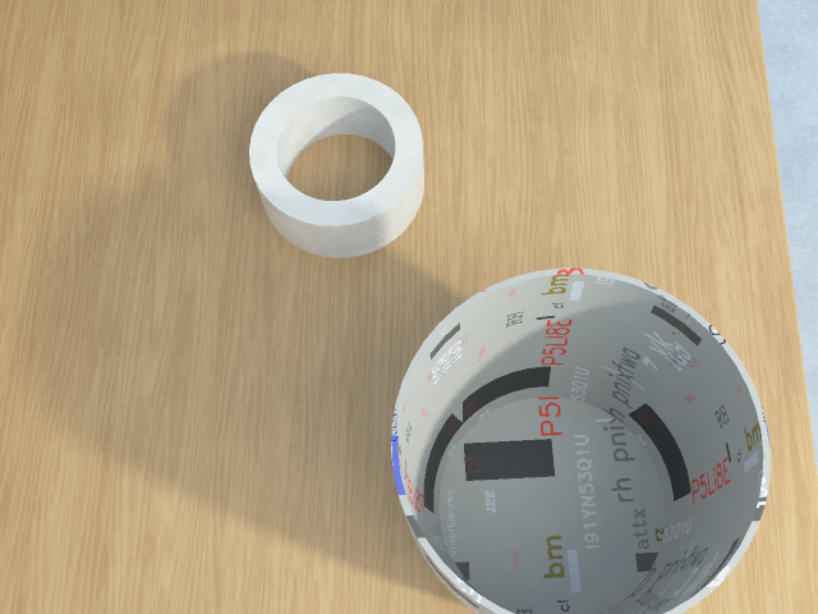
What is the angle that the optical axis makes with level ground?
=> 68°
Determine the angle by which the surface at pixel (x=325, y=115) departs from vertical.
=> 0°
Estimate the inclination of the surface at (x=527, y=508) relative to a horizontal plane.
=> 0°
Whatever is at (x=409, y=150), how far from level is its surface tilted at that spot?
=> 0°
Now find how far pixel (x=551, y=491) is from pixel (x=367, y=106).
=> 271 millimetres
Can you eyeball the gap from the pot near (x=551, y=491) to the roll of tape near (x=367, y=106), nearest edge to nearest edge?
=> 119 millimetres
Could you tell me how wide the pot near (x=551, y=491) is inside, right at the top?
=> 169 millimetres
